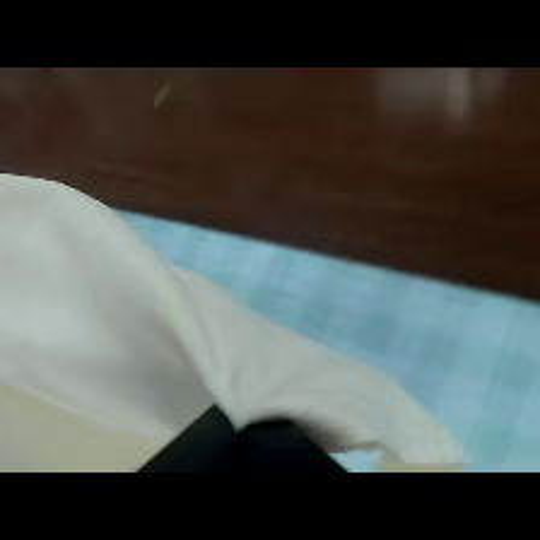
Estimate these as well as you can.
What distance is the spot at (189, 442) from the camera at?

The spot at (189, 442) sits about 14.8 centimeters away.

